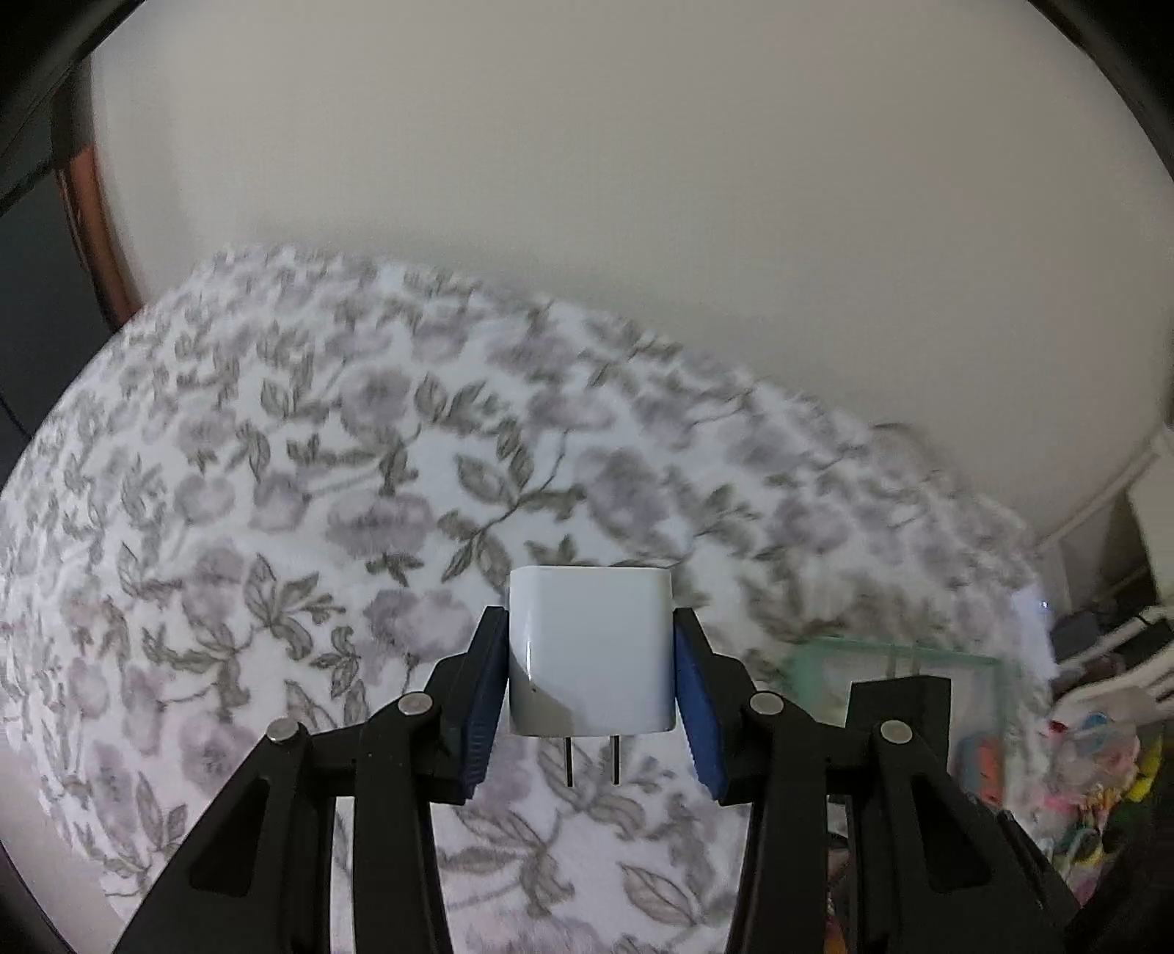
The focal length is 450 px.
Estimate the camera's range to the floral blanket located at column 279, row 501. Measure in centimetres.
25.8cm.

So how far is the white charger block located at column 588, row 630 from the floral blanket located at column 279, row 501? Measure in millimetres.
267mm.

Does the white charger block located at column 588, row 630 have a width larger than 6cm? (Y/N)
N.

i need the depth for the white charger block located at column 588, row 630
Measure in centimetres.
9.7cm.

